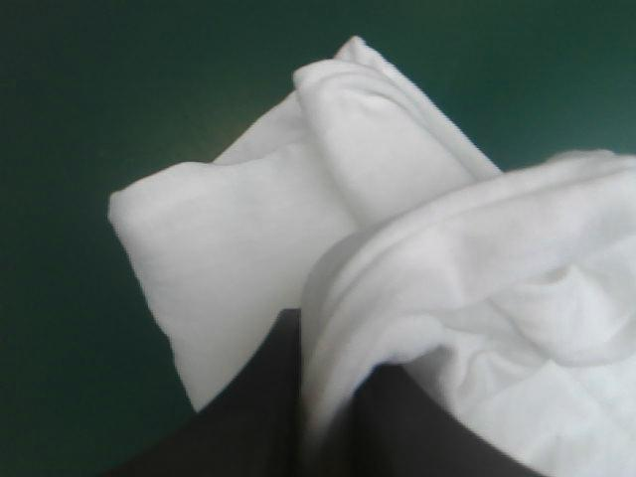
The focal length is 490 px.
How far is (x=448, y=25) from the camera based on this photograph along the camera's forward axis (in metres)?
0.199

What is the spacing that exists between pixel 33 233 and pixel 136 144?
6.3cm

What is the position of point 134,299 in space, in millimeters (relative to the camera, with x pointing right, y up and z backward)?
(-77, -36, -209)

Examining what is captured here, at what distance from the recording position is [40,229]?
0.226 metres

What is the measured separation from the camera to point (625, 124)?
7.04 inches

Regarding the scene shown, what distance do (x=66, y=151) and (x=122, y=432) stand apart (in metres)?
0.127

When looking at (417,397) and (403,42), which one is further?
(403,42)

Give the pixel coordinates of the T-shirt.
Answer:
(239, 229)

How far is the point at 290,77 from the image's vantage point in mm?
209

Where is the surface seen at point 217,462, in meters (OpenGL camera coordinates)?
(-0.012, -0.030, -0.061)

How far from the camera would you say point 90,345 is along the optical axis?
211 millimetres

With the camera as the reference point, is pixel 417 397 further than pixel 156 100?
No

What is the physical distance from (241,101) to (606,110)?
142mm

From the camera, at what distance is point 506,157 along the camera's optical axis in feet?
0.612

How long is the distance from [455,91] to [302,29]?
2.78 inches

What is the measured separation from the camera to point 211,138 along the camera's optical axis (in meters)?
0.214

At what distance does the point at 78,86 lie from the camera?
233mm
